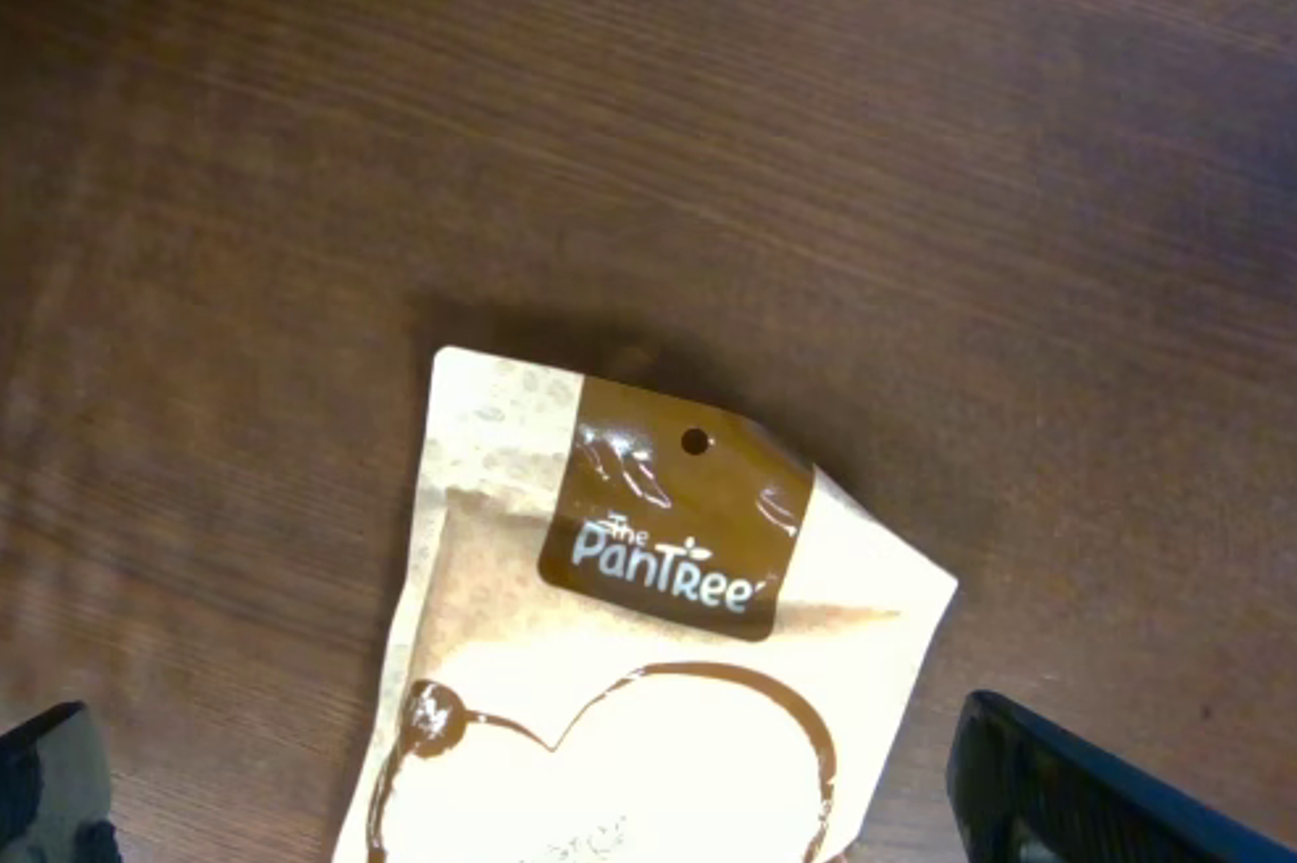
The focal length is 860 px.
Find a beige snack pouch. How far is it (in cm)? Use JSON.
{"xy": [669, 614], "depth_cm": 24.7}
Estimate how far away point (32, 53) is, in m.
0.28
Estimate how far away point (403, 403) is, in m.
0.28
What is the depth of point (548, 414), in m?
0.25
